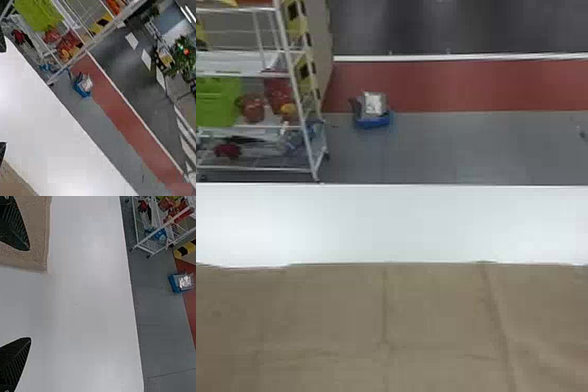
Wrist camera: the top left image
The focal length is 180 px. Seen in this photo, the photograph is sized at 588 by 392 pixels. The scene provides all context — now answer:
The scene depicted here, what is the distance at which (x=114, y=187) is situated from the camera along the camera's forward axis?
50.1cm

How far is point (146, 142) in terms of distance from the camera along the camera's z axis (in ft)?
9.75

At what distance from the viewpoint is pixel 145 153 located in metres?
2.70

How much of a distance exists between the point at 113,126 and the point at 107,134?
0.26m

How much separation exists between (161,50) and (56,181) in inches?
368.55

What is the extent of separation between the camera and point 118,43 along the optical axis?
16.761ft

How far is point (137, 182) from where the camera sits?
2131 mm

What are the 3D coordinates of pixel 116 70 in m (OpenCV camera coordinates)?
(0.363, -0.562, 3.700)

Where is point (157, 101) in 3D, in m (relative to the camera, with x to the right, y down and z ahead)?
(1.536, 0.096, 4.869)

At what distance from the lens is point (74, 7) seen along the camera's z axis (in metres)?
1.94

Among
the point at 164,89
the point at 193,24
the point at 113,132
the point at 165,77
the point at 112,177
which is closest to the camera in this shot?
the point at 112,177

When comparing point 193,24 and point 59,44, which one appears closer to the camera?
point 59,44

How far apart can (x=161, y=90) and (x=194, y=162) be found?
2501 mm

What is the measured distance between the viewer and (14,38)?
1.51 meters

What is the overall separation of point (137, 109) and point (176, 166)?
122.7 centimetres

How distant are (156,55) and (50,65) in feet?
26.88

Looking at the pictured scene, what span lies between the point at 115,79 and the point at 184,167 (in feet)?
7.42

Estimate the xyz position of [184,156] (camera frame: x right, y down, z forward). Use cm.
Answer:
(184.7, 126.7, 406.2)

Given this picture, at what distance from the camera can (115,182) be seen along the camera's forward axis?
0.52m

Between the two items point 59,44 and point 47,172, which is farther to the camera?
point 59,44

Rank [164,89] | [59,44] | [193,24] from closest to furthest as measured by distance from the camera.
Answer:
[59,44] < [164,89] < [193,24]

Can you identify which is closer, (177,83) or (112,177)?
(112,177)

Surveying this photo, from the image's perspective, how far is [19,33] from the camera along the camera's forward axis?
156.1 cm
